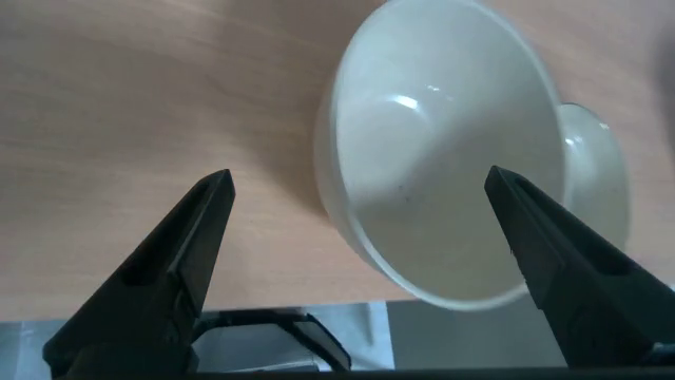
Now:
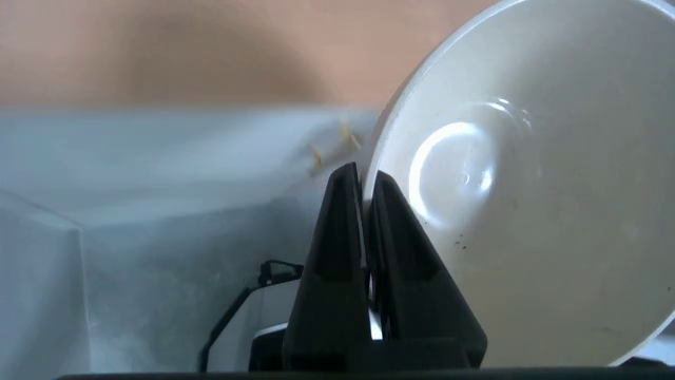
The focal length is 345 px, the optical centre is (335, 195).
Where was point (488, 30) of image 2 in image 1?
moved
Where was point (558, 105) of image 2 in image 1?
out of view
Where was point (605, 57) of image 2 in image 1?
out of view
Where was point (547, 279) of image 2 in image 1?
out of view
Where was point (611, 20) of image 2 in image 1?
out of view
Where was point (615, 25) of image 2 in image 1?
out of view
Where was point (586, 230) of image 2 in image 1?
out of view
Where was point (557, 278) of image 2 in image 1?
out of view
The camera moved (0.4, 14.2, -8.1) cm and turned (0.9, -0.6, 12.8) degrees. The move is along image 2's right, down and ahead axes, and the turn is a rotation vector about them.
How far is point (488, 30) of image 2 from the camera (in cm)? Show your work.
Same point in image 1: it moved, so can't triangulate
Depth ≈ 11.5 cm
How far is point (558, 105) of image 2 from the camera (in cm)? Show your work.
Same point in image 1: out of view, so can't triangulate
Depth ≈ 14.6 cm
